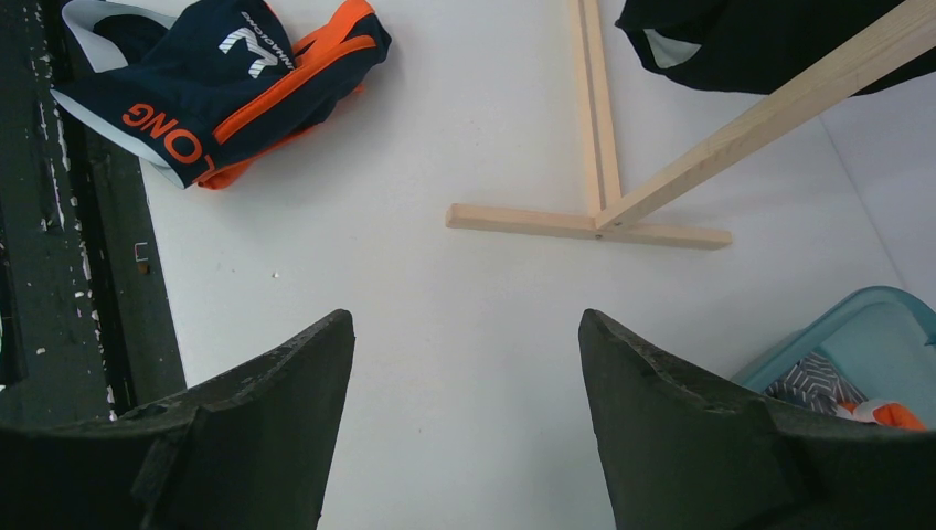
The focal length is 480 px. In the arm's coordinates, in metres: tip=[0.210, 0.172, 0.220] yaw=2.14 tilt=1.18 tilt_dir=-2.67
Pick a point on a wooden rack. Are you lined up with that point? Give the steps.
Wooden rack: pixel (899, 38)
Spot straight below the gripper: (399, 366)
Offset right in the image ≈ 0.173 m
Offset up in the image ≈ 0.116 m
Image right, in the arm's axes = (cos(yaw), sin(yaw)) = (cos(2.14), sin(2.14)) = (-0.539, 0.842)
Image up, in the arm's axes = (-sin(yaw), cos(yaw)) = (-0.842, -0.539)
Move = offset right × image right + offset up × image up = 0.173 × (-0.539, 0.842) + 0.116 × (-0.842, -0.539) = (-0.191, 0.083) m
Goal = tip + move = (0.210, 0.172) + (-0.191, 0.083) = (0.019, 0.255) m
Length of the move = √((-0.191)² + 0.083²) = 0.208 m
Lined up (within 0.02 m)? 0.208 ≥ 0.02, so no
